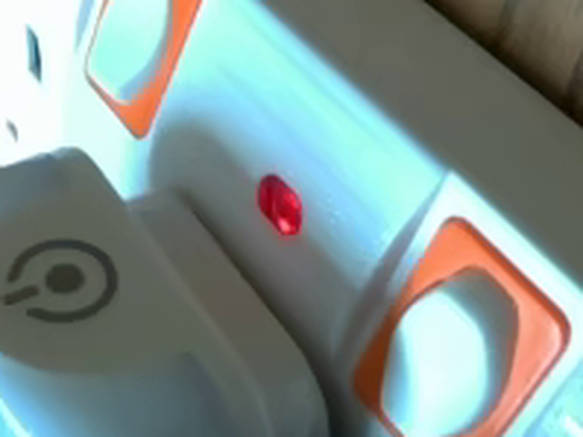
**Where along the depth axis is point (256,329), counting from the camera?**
9.2 centimeters

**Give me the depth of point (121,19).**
11.3 centimeters

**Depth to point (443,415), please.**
8.5 centimeters

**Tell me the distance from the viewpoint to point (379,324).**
8.9 centimeters

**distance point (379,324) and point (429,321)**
0.6 centimeters

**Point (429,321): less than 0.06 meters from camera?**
no

